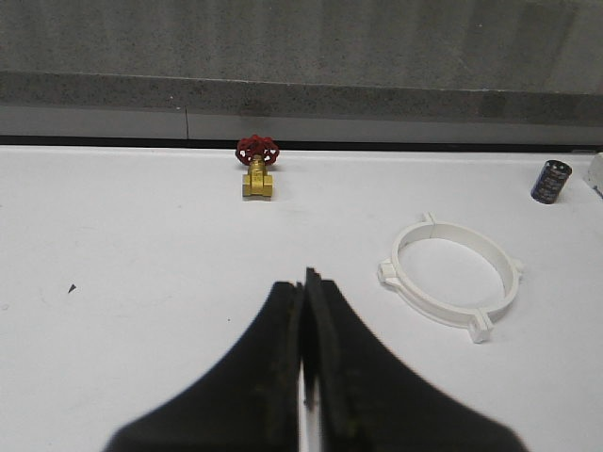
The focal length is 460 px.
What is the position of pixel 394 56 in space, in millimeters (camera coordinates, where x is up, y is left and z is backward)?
(207, -127, -643)

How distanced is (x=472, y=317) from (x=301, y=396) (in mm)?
230

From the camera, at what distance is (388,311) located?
1.382 feet

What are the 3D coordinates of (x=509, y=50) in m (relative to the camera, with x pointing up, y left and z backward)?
(0.231, -0.308, -0.695)

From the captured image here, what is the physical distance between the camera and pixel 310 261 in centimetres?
46.3

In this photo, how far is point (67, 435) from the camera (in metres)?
0.316

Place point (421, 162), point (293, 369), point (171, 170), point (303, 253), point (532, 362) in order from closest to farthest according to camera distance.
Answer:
point (293, 369) → point (532, 362) → point (303, 253) → point (171, 170) → point (421, 162)

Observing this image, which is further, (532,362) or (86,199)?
(86,199)

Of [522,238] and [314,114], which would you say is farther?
[314,114]

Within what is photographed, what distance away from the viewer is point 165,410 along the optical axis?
6.3 cm

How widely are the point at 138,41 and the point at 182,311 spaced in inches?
15.13

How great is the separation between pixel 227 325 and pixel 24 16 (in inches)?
21.66

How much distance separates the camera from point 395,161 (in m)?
0.612

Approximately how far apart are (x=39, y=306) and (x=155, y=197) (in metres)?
0.167

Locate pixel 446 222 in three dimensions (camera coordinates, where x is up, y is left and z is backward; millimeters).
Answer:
(-19, -154, -497)

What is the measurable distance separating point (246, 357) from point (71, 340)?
1.147 feet

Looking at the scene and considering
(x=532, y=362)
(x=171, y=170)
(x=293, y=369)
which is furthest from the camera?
(x=171, y=170)

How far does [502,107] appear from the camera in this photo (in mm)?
596

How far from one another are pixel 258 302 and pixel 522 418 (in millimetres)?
228

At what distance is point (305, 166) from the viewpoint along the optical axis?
59.0 centimetres

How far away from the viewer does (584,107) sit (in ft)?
1.995

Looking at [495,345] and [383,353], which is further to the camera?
[495,345]

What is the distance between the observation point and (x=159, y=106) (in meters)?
0.555
